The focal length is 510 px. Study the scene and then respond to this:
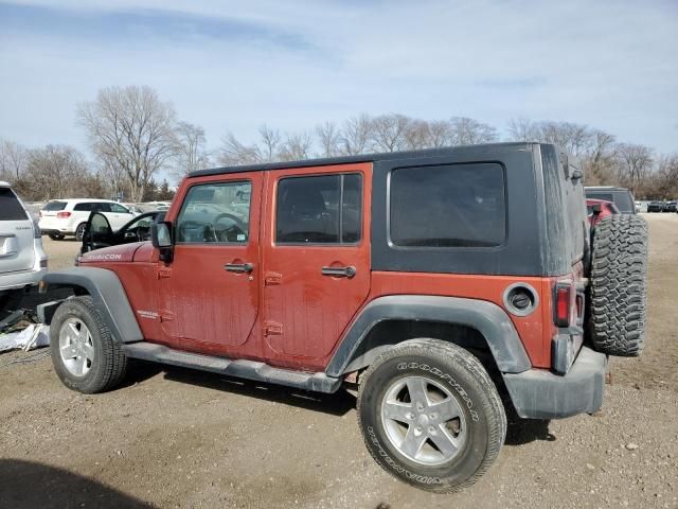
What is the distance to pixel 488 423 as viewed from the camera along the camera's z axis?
108 inches

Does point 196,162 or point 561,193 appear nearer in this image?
point 561,193

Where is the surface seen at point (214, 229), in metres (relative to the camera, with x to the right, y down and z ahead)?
(-0.97, -0.19, 3.93)

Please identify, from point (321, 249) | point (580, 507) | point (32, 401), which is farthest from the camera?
point (32, 401)

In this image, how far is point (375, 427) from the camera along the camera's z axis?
10.1 feet

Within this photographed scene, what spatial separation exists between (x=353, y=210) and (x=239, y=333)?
1.28 meters

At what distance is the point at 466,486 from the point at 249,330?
177 cm

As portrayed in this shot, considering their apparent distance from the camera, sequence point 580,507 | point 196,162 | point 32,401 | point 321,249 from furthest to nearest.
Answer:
point 196,162, point 32,401, point 321,249, point 580,507

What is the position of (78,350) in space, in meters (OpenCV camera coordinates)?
(-2.32, 0.86, 4.52)

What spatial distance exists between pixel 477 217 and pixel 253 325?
1756 mm

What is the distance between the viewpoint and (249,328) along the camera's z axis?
12.1 ft

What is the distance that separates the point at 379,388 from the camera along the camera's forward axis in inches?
120

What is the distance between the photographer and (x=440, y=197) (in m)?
3.01

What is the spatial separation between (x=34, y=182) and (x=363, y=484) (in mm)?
65001

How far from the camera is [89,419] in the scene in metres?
3.97

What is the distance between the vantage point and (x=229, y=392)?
4.43m

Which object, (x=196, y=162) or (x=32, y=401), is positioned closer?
(x=32, y=401)

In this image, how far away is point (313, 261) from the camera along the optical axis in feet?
11.1

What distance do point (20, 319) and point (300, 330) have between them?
187 inches

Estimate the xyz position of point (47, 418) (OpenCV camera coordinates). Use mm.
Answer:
(-2303, 1292, 3988)

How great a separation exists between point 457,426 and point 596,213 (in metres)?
5.44

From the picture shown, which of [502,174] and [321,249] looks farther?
[321,249]

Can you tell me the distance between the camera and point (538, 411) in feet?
8.93
